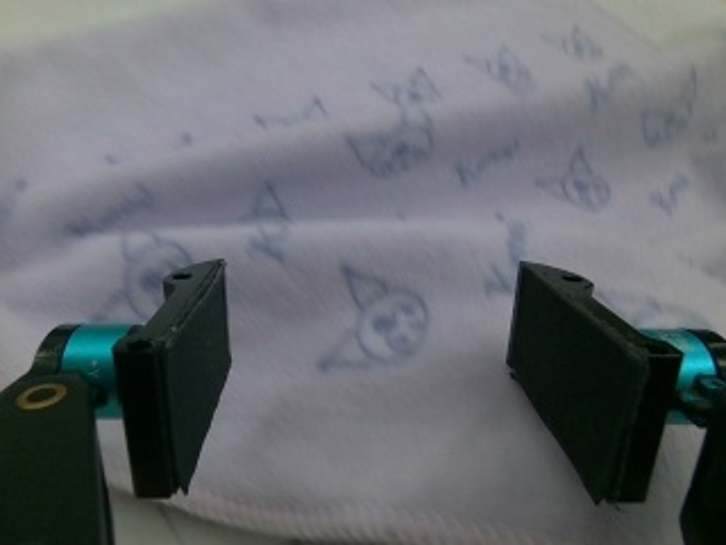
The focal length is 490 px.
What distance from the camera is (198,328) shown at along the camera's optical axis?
0.084 metres

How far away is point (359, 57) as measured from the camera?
0.209m

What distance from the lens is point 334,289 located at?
0.135 m

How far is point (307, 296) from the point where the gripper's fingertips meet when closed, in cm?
2.3

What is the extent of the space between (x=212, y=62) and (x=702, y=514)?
196 mm

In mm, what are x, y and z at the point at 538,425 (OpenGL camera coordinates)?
(40, -35, -116)

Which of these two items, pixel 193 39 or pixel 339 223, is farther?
pixel 193 39

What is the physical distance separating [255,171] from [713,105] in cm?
20.9

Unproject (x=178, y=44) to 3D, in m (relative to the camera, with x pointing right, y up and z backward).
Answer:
(-0.073, 0.090, -0.187)

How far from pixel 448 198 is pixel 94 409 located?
139mm

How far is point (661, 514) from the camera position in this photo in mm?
103

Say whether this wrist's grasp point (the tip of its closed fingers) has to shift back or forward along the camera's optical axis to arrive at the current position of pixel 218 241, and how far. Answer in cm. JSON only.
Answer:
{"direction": "forward", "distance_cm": 2.2}

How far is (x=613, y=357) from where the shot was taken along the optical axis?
83 millimetres

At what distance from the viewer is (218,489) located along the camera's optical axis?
8.8 centimetres

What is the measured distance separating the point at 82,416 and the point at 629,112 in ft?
0.759

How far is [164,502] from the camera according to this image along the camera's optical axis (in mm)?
85

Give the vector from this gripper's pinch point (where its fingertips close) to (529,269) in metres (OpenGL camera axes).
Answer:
(0.038, 0.008, -0.002)

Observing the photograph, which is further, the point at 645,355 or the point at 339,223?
the point at 339,223

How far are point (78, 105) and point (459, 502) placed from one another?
0.555ft

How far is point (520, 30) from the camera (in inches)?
9.72

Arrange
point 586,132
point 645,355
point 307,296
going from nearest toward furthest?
1. point 645,355
2. point 307,296
3. point 586,132

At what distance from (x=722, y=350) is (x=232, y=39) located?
192 millimetres

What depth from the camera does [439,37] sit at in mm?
228

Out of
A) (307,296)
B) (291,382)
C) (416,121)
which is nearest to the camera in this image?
(291,382)

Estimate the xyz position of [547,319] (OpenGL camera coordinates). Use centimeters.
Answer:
(3.7, -0.9, -10.3)

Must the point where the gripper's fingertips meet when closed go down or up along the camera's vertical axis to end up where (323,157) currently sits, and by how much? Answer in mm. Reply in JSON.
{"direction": "up", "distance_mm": 46}

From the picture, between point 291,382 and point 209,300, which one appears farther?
point 291,382
